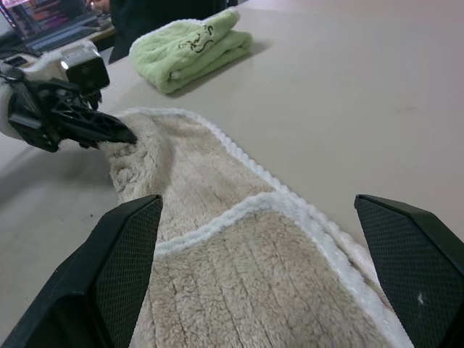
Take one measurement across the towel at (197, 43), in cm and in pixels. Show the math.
Actual size ≈ 15.0 cm
Endpoints: (139, 73), (233, 26)
Apparent size = √((233 - 139)² + (73 - 26)²) = 105 px
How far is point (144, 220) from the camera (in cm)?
8.5
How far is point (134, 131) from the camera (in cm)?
28.1
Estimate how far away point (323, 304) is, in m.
0.123
